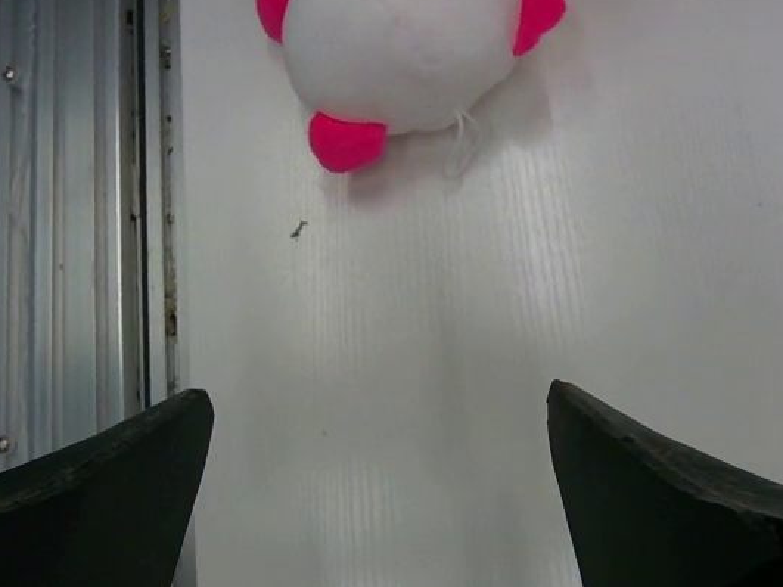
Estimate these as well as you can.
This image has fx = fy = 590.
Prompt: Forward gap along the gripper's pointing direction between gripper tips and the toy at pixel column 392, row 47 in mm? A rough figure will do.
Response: The along-axis distance from the fingertips to the toy at pixel column 392, row 47 works out to 182 mm.

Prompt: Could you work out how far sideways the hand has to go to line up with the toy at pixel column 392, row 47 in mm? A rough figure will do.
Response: To be in line with the toy at pixel column 392, row 47, the fingertips should slide 4 mm right.

